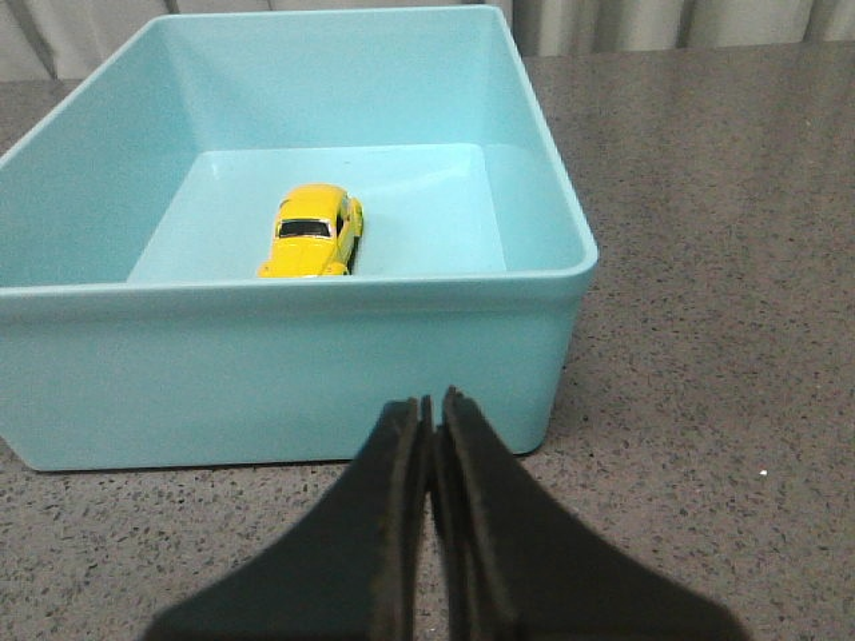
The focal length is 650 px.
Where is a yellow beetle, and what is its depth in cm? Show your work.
Location: (318, 221)
Endpoints: (276, 224), (353, 249)
Size in the image = sqrt((353 - 276)^2 + (249 - 224)^2) = 81 px
Real size: about 4.6 cm
Depth = focal length * real size / size in the image = 650 * 4.6 / 81 = 36.9 cm
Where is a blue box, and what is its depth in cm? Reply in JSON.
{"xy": [150, 354], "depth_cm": 22.8}
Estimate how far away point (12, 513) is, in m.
0.264
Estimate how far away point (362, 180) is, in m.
0.473
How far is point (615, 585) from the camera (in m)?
0.064
